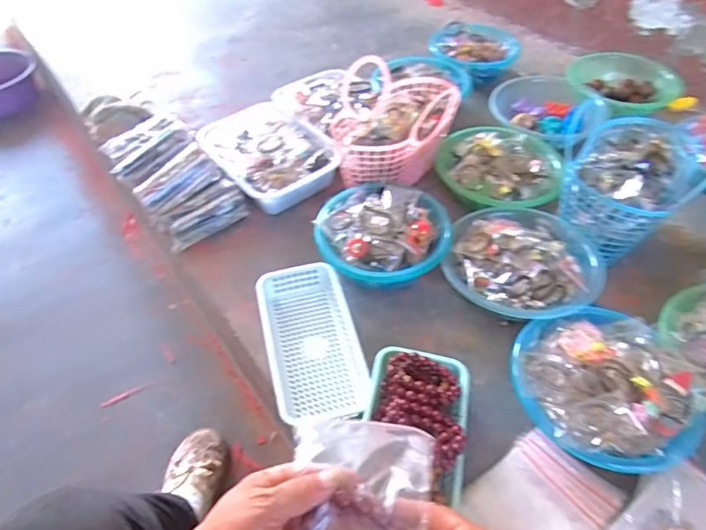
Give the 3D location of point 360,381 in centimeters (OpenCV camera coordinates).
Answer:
(0.9, 17.1, 72.0)

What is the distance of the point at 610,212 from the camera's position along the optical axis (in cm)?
77.0

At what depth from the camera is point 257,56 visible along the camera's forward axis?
4.449 ft

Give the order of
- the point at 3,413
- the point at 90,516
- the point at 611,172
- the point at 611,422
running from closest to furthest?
1. the point at 90,516
2. the point at 611,422
3. the point at 611,172
4. the point at 3,413

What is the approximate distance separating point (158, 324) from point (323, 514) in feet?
2.564

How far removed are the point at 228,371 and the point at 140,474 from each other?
22.6 centimetres

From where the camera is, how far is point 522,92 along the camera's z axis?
1.138 metres

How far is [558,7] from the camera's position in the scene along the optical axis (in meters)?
1.355

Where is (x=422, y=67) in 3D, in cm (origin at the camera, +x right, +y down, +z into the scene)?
(16.3, -46.7, 117.2)

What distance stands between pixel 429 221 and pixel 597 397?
373mm

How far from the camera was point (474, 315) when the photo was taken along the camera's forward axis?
2.624 feet

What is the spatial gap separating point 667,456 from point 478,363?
0.251 meters

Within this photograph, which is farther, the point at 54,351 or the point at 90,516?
the point at 54,351

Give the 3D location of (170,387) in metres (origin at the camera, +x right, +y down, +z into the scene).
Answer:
(-0.346, 0.231, 0.920)

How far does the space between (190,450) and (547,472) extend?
21.59 inches

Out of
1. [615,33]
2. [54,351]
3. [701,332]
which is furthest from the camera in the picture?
[615,33]

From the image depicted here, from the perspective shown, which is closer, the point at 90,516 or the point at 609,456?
the point at 90,516

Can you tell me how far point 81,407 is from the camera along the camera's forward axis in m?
0.921

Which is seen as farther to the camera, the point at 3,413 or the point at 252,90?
the point at 252,90

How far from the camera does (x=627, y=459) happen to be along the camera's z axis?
23.38 inches

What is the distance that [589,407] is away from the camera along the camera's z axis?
1.996 ft

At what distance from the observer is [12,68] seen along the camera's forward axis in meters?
1.525

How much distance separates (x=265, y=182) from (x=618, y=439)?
684 mm
